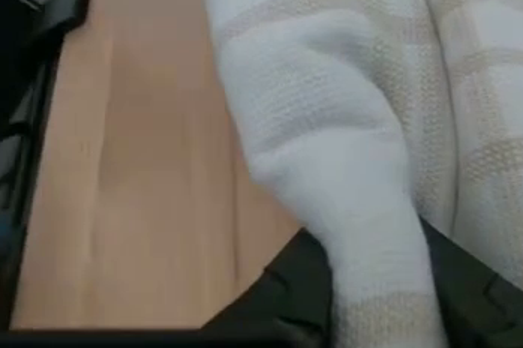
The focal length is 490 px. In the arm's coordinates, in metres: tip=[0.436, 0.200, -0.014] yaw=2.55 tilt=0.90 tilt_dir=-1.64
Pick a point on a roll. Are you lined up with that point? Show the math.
Roll: at (369, 266)
Spot straight below the gripper: (370, 227)
Offset right in the picture ≈ 0.013 m
Offset up in the picture ≈ -0.013 m
Picture right, in the arm's axes = (cos(yaw), sin(yaw)) = (cos(2.55), sin(2.55)) = (-0.830, 0.558)
Picture up, in the arm's axes = (-sin(yaw), cos(yaw)) = (-0.558, -0.830)
Move = offset right × picture right + offset up × picture up = 0.013 × (-0.830, 0.558) + (-0.013) × (-0.558, -0.830) = (-0.004, 0.018) m
Target = tip + move = (0.436, 0.200) + (-0.004, 0.018) = (0.432, 0.218) m
Length of the move = √((-0.004)² + 0.018²) = 0.018 m
Lined up (within 0.02 m)? 0.018 < 0.02, so yes
